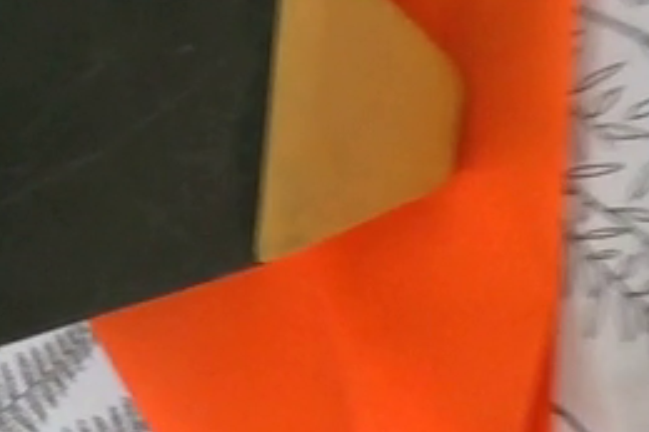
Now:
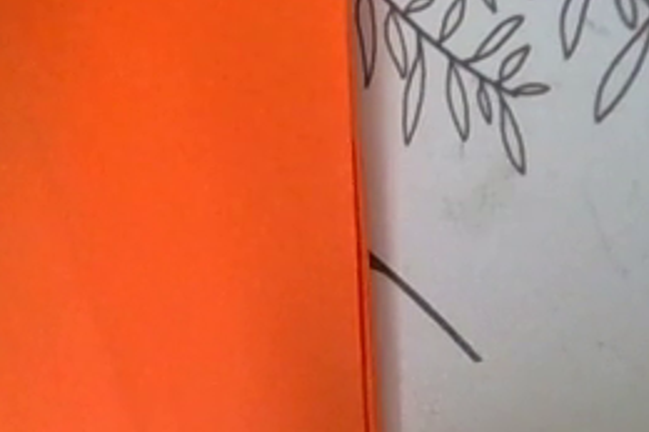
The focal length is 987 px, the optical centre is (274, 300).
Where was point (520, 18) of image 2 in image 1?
out of view
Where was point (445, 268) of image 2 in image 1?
[607, 418]
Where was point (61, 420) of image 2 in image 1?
out of view
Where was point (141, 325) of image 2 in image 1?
[372, 430]
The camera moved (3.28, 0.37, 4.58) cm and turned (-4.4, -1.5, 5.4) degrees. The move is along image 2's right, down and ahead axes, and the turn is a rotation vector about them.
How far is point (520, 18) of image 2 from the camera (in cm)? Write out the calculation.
In image 1: out of view, so can't triangulate
Depth by eye: about 7.2 cm
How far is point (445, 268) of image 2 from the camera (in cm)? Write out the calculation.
In image 1: (607, 418)
Lens distortion: small
With the camera's turn undone = (607, 418) rotated by (4.4, 1.5, -5.4) degrees = (640, 309)
Parallax in x = 640 - 445 = 195 px
Pixels from centre = 640 - 274 = 366 px
Depth = (focal length * move right - pixels from centre * move ahead) / parallax = (987 * 3.28 - 366 * 4.58) / 195 = (3237.36 - 1676.28) / 195 = 1561.08 / 195 = 8.0 cm
